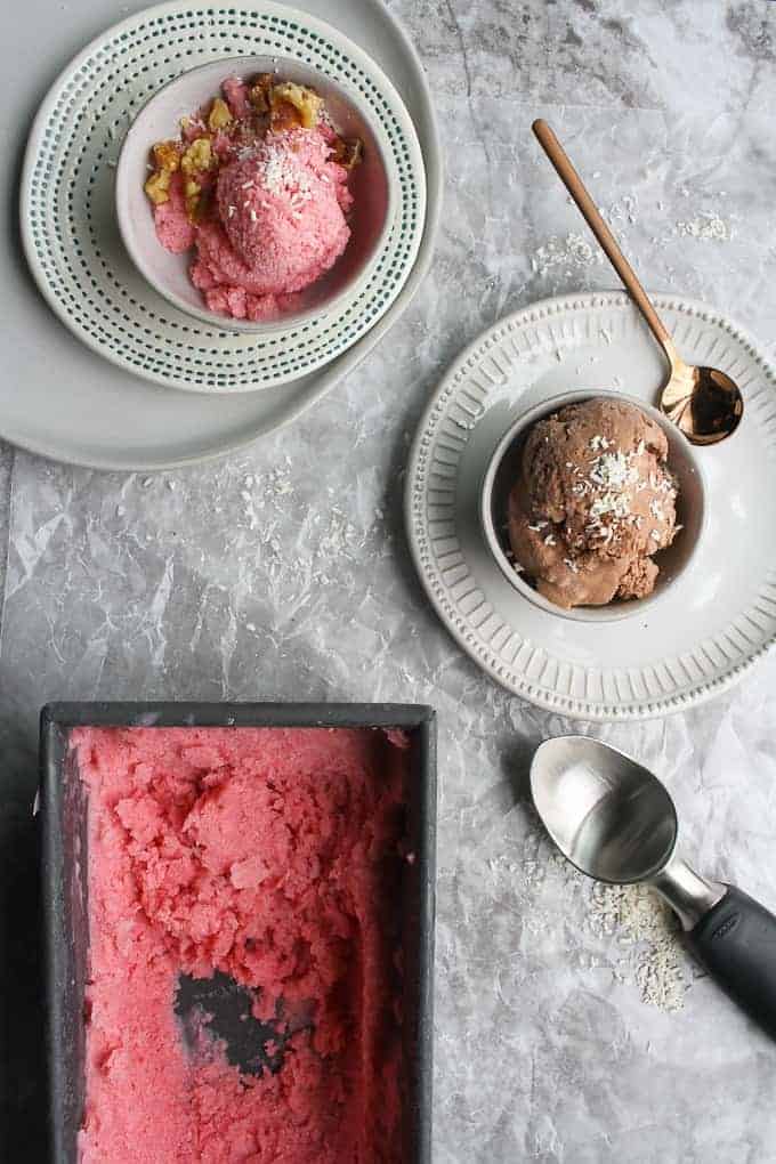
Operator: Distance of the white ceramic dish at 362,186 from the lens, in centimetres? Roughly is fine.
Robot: 60 cm
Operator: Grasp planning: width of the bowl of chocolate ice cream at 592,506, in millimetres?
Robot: 80 mm
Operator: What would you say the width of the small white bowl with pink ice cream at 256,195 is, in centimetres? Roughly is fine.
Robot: 10 cm
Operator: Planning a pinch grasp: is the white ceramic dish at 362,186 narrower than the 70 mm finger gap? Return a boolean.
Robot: false
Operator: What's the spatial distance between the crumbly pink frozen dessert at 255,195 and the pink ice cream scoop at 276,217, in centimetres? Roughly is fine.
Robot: 1 cm
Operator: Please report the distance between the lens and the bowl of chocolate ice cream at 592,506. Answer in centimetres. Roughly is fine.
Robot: 59 cm
